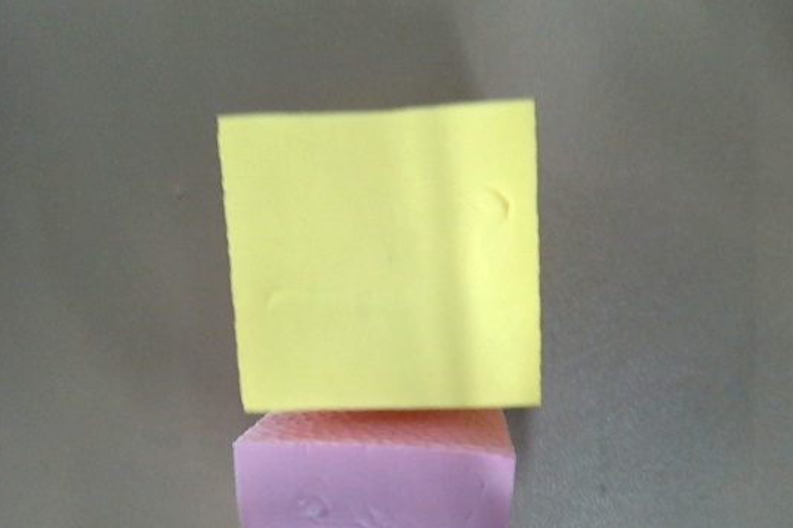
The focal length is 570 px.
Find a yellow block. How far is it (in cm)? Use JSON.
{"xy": [383, 225], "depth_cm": 11.0}
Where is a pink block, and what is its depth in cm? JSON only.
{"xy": [375, 513], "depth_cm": 12.1}
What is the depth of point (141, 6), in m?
0.165
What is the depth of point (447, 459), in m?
0.119
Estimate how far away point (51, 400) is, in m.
0.183
